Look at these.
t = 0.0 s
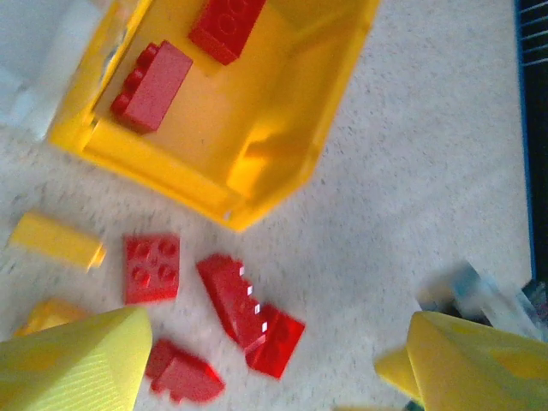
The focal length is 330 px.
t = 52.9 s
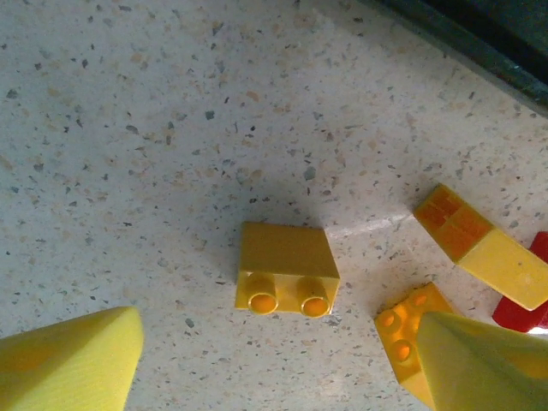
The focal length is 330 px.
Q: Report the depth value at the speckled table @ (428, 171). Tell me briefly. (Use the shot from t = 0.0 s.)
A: Somewhere near 37.7 cm.
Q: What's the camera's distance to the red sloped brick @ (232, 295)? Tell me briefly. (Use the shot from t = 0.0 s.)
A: About 22.2 cm from the camera.
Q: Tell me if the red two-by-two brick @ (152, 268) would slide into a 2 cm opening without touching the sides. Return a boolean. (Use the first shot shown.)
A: False
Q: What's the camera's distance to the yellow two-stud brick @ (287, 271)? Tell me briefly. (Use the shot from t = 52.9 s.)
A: Its depth is about 10.5 cm.
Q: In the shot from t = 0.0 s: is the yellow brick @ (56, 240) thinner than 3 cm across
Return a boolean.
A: True
